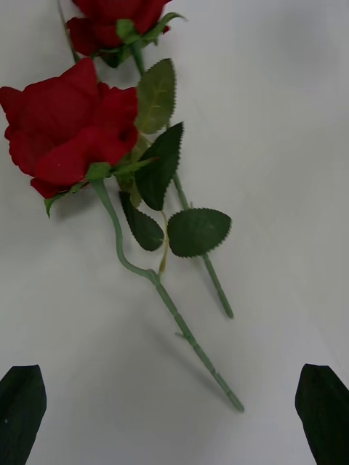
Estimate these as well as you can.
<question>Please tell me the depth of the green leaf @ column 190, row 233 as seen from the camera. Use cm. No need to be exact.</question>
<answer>Looks like 19 centimetres.</answer>
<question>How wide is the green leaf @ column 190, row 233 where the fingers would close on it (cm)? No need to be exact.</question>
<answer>Around 4 centimetres, I'd say.</answer>
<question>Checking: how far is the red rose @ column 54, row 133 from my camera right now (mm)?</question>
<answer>The camera is 155 millimetres from the red rose @ column 54, row 133.</answer>
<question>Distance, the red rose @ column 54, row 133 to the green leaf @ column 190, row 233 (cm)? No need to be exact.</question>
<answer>About 10 centimetres, straight-line.</answer>
